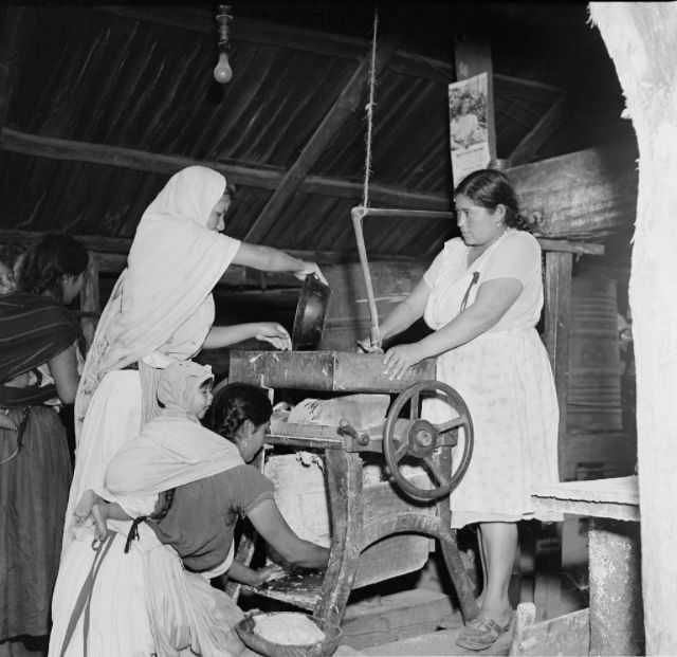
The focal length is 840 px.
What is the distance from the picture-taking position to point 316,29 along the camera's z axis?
5.71 meters

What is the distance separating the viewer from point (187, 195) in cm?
371

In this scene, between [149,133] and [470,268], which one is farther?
[149,133]

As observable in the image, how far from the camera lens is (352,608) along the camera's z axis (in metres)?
4.18

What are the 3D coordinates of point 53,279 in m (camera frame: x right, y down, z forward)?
(-1.49, -0.25, 4.37)

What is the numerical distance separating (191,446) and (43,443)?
53.5 inches

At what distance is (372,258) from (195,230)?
4.24m

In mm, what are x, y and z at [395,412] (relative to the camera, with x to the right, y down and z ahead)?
(218, 323, 3232)

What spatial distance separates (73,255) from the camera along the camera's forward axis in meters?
4.41

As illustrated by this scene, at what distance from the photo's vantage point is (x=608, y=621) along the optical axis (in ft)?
8.93

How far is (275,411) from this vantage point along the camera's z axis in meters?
4.12

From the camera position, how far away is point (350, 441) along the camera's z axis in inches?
134

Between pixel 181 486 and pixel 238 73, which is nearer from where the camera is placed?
pixel 181 486

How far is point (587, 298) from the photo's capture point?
263 inches

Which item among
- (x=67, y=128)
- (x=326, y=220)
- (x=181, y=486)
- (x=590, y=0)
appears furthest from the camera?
(x=326, y=220)

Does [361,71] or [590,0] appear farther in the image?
[361,71]

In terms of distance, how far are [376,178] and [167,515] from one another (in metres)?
4.39

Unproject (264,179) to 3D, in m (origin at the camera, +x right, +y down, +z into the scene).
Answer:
(-0.58, -1.18, 6.60)

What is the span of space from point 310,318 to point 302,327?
54mm

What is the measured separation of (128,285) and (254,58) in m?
2.66

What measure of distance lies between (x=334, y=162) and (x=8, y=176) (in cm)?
248

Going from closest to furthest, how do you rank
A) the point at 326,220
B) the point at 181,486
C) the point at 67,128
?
the point at 181,486
the point at 67,128
the point at 326,220

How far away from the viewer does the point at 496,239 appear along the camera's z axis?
3.85 metres
